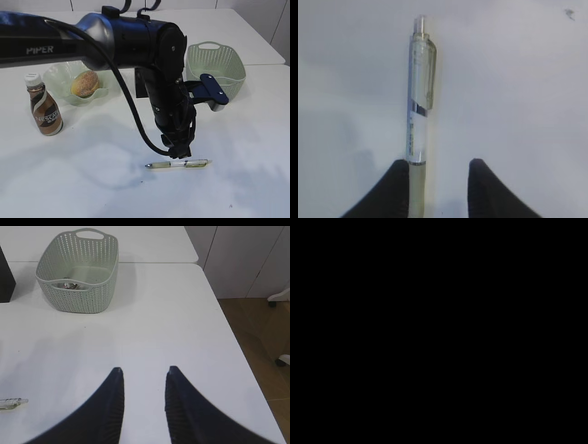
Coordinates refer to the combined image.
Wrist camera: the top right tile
* **viewer distance to the pen at (417, 127) (centimeters):** 18.3
* **the spot at (562, 157) camera distance (centimeters):** 19.8
* **the spot at (484, 37) camera range (centimeters):** 18.5
* **lens-to-spot at (353, 98) distance (centimeters):** 18.6
* **the spot at (463, 146) depth (centimeters):** 19.4
* **camera range to the spot at (326, 140) (centimeters):** 18.8
